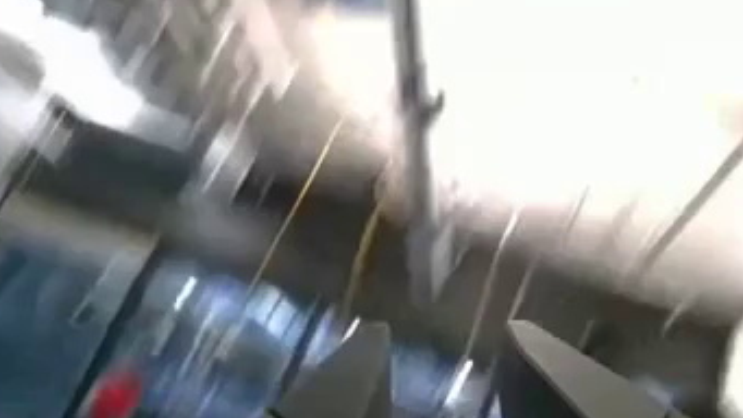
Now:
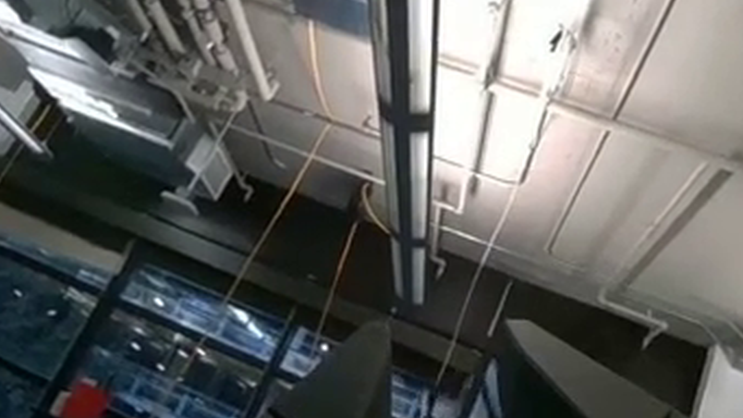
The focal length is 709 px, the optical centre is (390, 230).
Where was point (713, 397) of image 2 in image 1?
[737, 374]
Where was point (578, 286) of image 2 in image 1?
[596, 271]
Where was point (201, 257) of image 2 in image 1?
[224, 250]
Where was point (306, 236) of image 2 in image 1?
[325, 226]
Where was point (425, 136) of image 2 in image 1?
[438, 125]
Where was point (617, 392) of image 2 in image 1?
on the gripper
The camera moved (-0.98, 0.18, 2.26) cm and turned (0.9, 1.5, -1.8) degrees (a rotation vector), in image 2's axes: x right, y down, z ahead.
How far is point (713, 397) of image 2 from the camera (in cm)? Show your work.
In image 1: (737, 374)
Lens distortion: small
Without the rotation = (737, 374) rotated by (-0.9, -1.5, 1.8) degrees = (711, 394)
Disparity in y = 394 - 397 = -3 px, too small to triangulate
Estimated depth ~ 348.6 cm
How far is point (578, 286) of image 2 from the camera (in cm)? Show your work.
In image 1: (596, 271)
Lens distortion: small
Without the rotation = (596, 271) rotated by (-0.9, -1.5, 1.8) degrees = (575, 288)
Disparity in x = 575 - 578 = -3 px, too small to triangulate
Estimated depth ~ 380.9 cm
